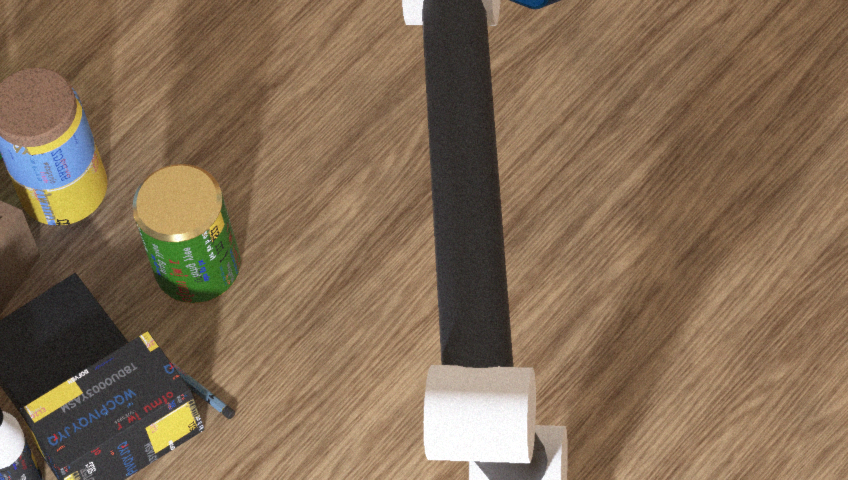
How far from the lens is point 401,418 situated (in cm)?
253.9

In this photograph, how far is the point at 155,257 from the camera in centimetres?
255.9

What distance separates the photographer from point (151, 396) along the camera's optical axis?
8.169 ft

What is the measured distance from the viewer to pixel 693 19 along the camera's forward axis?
2.710m

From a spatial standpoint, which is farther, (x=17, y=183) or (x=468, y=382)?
(x=17, y=183)

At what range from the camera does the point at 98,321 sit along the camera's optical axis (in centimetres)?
257.0

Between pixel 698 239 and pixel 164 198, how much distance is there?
0.445 meters

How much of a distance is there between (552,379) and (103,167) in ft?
1.428

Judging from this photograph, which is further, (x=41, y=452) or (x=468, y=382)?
(x=41, y=452)

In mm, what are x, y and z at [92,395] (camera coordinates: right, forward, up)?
(-266, 2496, -125)

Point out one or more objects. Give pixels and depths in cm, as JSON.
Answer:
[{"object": "can", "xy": [187, 233], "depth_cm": 252.0}, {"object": "pencil", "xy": [206, 394], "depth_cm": 255.8}]

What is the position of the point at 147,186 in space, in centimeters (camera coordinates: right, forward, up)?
(-22.6, 254.6, 4.4)

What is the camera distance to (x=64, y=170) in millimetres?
2592

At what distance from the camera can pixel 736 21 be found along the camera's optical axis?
270.4 cm

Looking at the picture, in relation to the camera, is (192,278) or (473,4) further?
(192,278)

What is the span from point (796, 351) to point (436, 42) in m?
0.461

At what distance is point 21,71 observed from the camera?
101.61 inches

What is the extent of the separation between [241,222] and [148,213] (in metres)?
0.136
